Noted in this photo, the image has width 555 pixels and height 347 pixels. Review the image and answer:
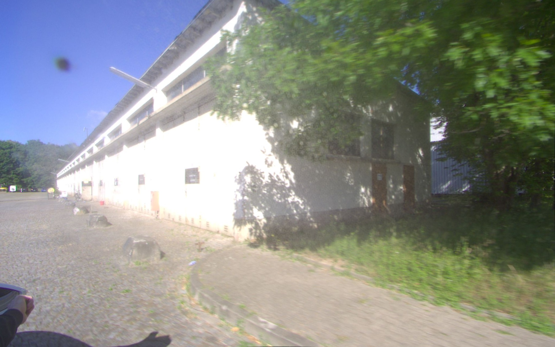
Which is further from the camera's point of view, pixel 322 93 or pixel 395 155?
pixel 395 155

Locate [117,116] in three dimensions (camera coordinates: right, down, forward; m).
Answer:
(-9.80, -3.67, 17.38)

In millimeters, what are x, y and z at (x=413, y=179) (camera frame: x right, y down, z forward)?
(5463, 20, 11456)

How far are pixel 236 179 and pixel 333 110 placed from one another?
123 inches

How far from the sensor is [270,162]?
22.4 feet

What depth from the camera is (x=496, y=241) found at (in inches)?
210

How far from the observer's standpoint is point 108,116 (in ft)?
58.6

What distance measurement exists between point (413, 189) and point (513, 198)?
3.16 metres

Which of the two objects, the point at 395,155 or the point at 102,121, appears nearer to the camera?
the point at 395,155

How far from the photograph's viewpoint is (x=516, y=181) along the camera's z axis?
31.3 feet

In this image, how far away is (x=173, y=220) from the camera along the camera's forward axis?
33.5ft

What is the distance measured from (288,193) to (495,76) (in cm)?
510

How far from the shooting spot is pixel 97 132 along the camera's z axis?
22.7 metres

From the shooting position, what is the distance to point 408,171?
11.2m

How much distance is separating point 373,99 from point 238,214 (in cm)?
445

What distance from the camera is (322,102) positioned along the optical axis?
3.19 m

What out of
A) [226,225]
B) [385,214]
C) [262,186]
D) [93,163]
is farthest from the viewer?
[93,163]

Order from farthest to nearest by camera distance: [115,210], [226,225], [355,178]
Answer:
[115,210]
[355,178]
[226,225]

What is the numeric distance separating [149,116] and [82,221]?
15.5 ft

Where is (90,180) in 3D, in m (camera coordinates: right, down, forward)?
(-17.85, 0.11, 27.09)

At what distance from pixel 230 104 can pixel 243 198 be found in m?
2.96

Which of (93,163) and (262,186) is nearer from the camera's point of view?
(262,186)

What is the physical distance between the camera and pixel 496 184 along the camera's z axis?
9.80 m
